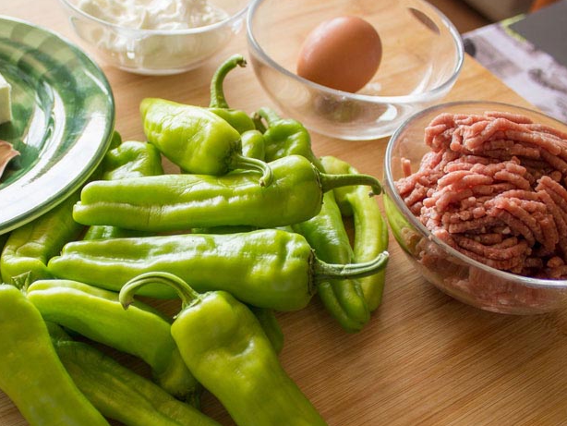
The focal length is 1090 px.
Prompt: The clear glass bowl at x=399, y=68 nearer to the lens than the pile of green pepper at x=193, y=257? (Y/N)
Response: N

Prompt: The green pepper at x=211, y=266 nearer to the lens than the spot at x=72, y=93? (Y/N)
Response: Y

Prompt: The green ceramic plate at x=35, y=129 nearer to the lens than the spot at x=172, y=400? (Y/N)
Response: N

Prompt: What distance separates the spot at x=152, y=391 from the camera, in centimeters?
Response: The spot at x=152, y=391 sits about 57 centimeters away.

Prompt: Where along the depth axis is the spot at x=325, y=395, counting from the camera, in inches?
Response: It's about 23 inches away.

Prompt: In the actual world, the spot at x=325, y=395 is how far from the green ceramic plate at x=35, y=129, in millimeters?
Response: Close to 265 millimeters.

